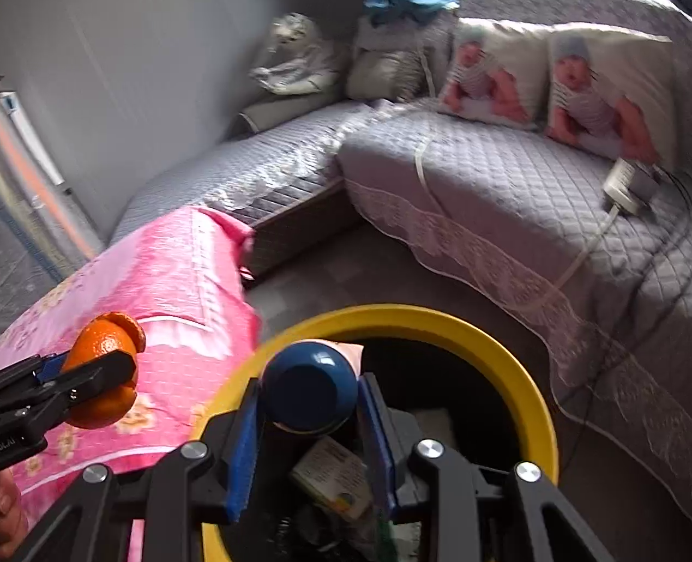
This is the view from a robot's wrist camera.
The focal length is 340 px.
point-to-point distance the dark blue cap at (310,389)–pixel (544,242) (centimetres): 50.3
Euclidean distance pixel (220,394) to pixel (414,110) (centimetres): 119.7
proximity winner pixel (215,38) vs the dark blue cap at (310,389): dark blue cap at (310,389)
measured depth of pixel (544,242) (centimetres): 46.9
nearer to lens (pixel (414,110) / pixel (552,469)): pixel (552,469)
